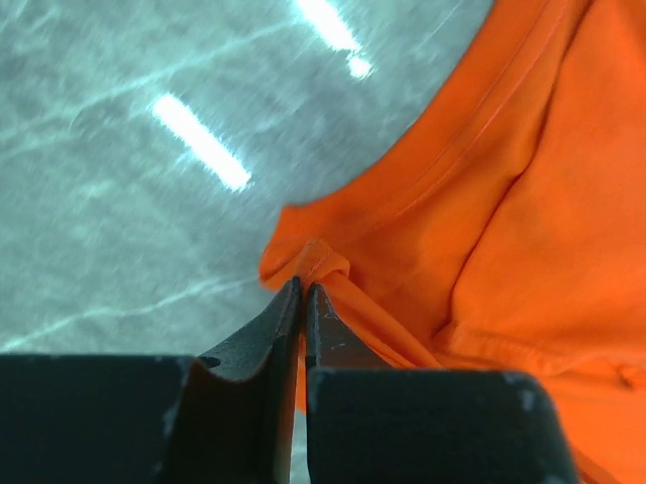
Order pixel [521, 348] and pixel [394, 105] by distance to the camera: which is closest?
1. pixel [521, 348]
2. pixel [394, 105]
2
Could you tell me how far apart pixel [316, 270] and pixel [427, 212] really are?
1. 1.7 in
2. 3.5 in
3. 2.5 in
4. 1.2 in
3
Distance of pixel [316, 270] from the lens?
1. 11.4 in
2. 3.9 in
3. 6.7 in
3
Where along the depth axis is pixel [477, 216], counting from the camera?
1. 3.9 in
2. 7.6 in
2
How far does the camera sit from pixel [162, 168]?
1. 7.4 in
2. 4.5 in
1
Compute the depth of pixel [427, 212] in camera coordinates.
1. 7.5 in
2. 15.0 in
1
